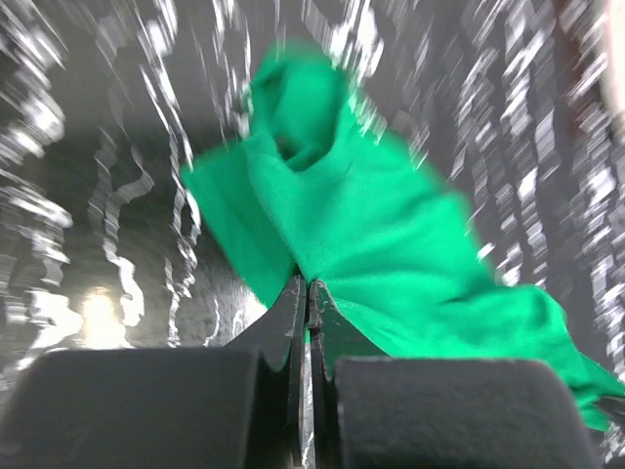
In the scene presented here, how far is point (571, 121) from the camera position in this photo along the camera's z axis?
1.562 ft

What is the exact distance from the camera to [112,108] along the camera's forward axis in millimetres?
303

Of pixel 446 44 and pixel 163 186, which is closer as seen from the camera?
pixel 163 186

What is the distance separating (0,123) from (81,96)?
58 mm

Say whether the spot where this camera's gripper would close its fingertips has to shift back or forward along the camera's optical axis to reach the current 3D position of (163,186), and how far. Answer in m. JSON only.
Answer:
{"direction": "forward", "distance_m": 0.165}

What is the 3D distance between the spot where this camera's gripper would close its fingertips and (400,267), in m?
0.206

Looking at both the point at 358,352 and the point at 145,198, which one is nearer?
the point at 358,352

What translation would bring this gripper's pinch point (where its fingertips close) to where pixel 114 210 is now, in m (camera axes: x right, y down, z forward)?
(-0.157, -0.041, 0.153)

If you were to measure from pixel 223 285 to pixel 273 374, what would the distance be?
0.297 meters

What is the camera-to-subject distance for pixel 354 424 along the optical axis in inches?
1.25

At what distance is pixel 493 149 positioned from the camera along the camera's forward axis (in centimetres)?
43.2

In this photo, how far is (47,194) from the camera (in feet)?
0.941

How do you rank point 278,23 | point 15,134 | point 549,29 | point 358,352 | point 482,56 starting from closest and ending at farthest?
1. point 358,352
2. point 15,134
3. point 278,23
4. point 482,56
5. point 549,29

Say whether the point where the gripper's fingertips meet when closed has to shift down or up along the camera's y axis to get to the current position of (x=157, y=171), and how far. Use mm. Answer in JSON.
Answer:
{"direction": "up", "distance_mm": 74}

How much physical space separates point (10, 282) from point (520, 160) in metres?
0.511

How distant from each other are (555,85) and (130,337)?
54.7 centimetres

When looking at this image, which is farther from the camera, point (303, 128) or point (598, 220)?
point (598, 220)

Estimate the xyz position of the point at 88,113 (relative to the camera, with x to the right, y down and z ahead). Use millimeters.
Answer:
(-178, -98, 297)

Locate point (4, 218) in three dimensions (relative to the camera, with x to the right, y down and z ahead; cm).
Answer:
(-22.8, -1.5, 27.7)

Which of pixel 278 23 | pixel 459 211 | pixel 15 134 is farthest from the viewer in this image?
pixel 459 211

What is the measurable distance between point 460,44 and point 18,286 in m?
0.479

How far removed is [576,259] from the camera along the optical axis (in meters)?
0.472

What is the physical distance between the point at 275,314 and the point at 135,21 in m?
0.319

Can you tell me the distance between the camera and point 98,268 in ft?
0.974

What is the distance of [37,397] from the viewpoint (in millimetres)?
32

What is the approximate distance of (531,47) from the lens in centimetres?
45.6

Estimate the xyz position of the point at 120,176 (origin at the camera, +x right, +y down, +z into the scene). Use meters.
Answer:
(-0.156, -0.050, 0.304)
